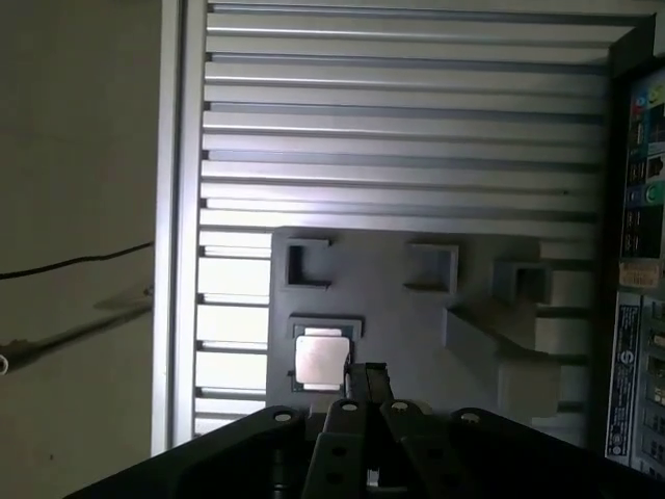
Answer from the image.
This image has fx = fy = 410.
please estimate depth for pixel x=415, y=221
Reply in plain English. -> Depth: 0.336 m.
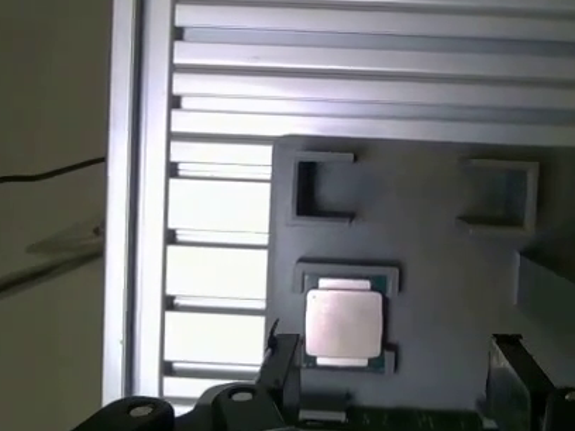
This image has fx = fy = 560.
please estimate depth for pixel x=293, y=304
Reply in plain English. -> Depth: 0.326 m.
